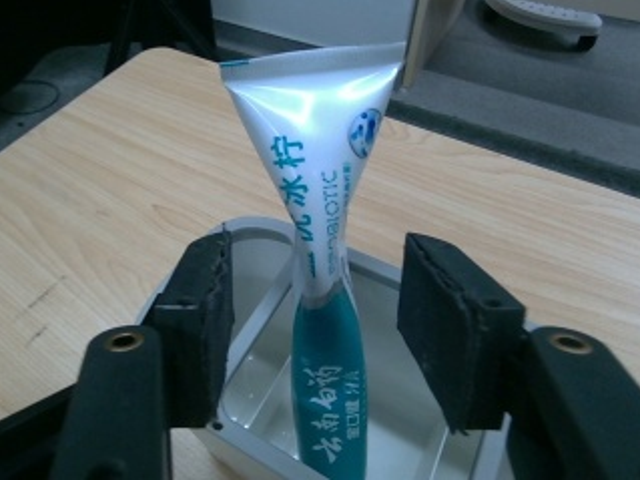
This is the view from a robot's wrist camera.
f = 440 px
Guess how far the spot at <614, 320> is from the lens. I need it in millimetres. A rough figure will do.
278
Of the spot at <486, 432> and the spot at <153, 93>, which is a longer way from the camera?
spot at <153, 93>
Find the distance between the toothpaste tube located at <317, 240> and the camera. I need it in millimetres. A rough figure will do.
93
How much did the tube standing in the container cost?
Can't tell from the photo
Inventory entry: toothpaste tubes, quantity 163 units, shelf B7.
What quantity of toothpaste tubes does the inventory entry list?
163 units
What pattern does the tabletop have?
Wood grain
I'd like the distance from the camera to the spot at <93, 31>. I need it in millimetres. A rough figure will do.
1406
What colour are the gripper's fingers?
Black
